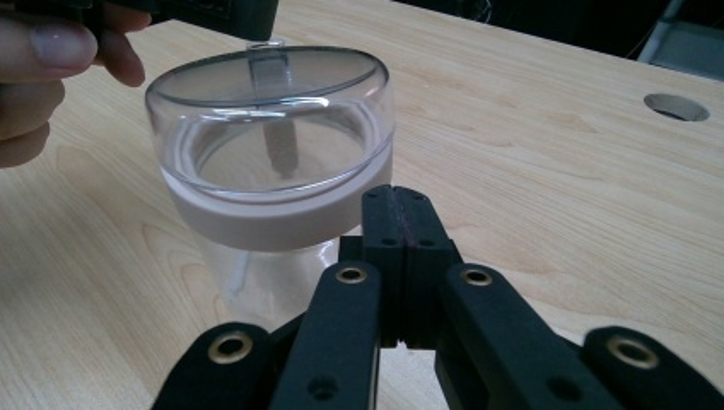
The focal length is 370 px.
[request] how much behind point 180,304 is point 402,169
[reply] Approximately 0.078m.
[request] What is the Euclidean distance between point 548,82 and point 706,64?
[reply] Approximately 1.322m.
[request] Does the camera see point 385,35 at a greater distance than point 706,64? Yes or no?
[reply] No.
